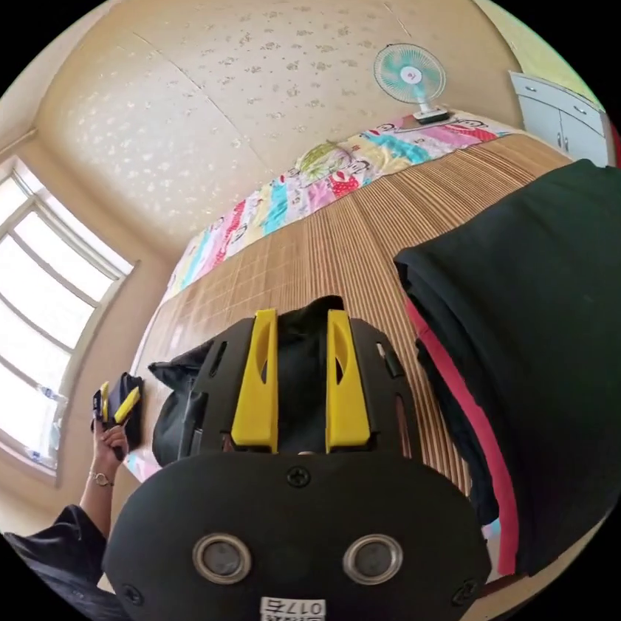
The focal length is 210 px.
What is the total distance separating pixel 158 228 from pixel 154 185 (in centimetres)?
49.7

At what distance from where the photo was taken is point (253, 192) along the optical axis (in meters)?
1.610

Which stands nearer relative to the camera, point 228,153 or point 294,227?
point 294,227

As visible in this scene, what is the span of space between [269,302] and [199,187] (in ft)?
5.357

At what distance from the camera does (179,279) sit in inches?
56.33

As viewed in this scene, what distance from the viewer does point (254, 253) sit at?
2.984 feet

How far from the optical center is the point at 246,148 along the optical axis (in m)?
1.297

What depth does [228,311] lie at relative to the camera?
2.457ft

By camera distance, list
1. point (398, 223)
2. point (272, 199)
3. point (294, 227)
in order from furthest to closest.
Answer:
point (272, 199) → point (294, 227) → point (398, 223)

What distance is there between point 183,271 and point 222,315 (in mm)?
1055

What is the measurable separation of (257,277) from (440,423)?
0.723 metres

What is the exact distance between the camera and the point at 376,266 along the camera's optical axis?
503mm

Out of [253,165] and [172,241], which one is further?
[172,241]

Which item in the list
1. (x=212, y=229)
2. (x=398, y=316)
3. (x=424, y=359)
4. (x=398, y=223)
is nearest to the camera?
(x=424, y=359)

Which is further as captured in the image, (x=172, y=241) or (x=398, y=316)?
(x=172, y=241)

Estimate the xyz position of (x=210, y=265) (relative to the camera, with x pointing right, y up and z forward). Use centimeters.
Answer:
(-61.6, 28.2, 117.3)

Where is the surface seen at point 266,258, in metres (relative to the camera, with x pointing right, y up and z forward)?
(-0.177, 0.215, 0.822)

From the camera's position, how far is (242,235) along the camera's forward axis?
1.144m

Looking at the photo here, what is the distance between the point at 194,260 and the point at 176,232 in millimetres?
773

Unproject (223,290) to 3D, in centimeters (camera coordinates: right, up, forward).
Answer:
(-38.8, 9.1, 87.4)

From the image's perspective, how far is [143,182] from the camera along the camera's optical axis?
1.358 m

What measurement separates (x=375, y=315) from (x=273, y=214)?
92.6 centimetres

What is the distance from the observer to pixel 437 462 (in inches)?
8.75
